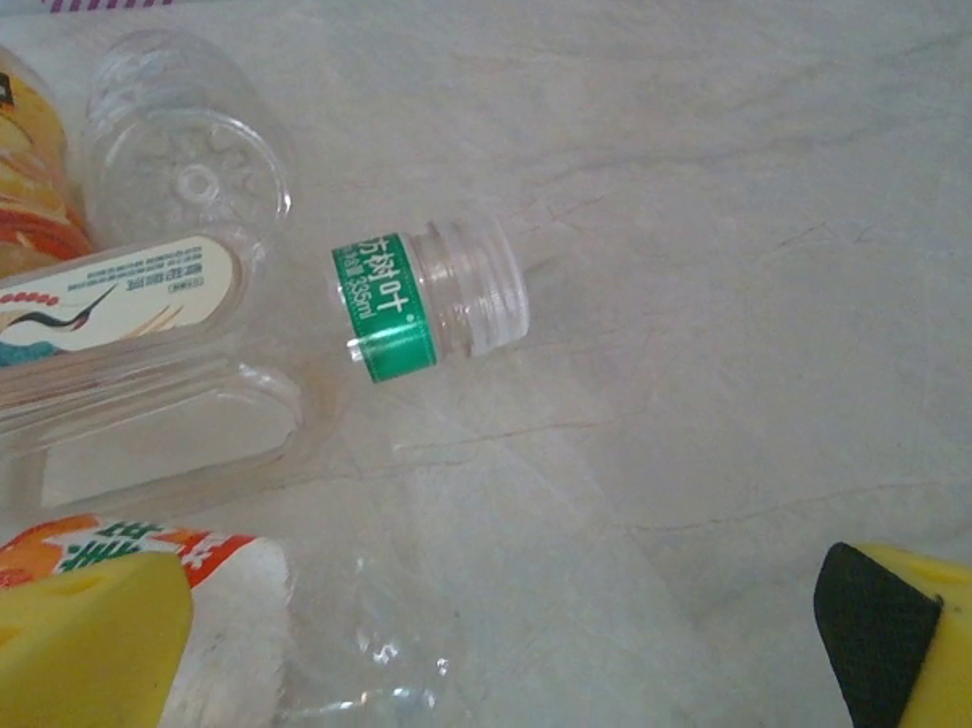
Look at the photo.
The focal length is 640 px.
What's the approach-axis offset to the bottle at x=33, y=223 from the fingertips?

4.4 inches

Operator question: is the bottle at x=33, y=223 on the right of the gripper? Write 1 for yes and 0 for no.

0

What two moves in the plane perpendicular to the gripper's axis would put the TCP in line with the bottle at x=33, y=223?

left: 5.4 inches, then up: 0.9 inches

